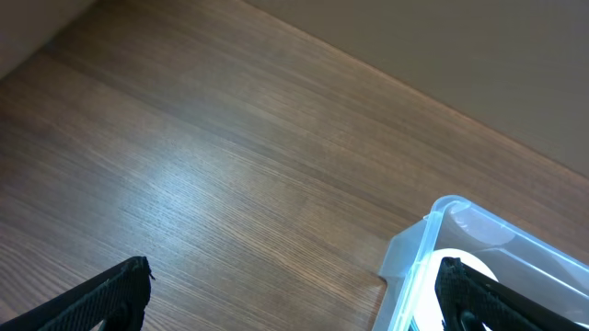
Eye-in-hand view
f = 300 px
Taken left-right from the claw, the container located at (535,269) is located 27.4 cm to the right.
For the fingertips to be even with the container, the arm must advance 18.0 cm.
